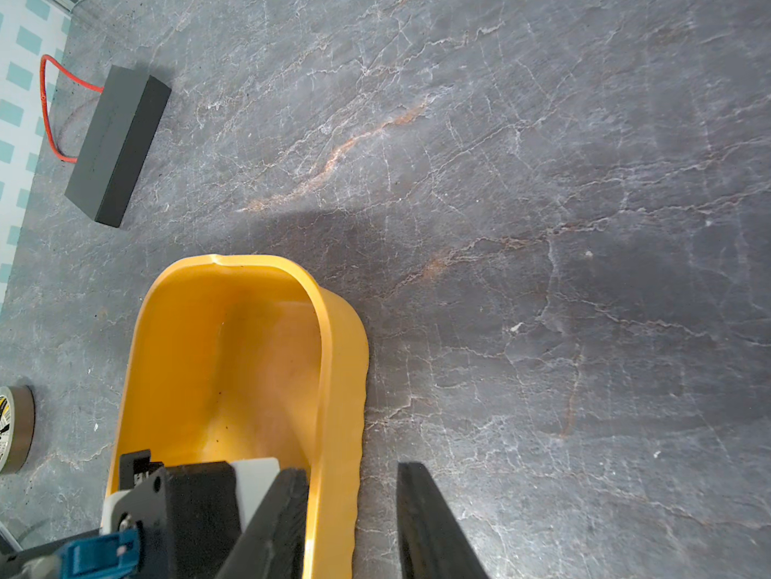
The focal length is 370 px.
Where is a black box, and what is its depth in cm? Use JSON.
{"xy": [132, 101], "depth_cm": 40.2}
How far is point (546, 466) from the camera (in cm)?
17.8
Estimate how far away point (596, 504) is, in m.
0.167
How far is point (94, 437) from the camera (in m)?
0.380
